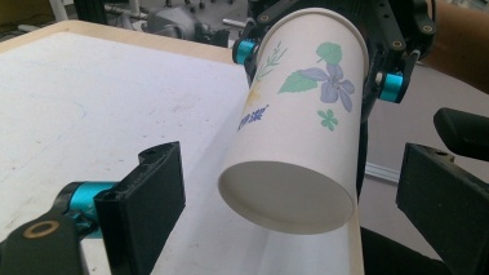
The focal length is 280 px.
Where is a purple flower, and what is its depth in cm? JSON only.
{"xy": [337, 88], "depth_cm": 11.3}
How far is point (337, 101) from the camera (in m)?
0.109
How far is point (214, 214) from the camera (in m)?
0.241
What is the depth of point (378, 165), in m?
1.213
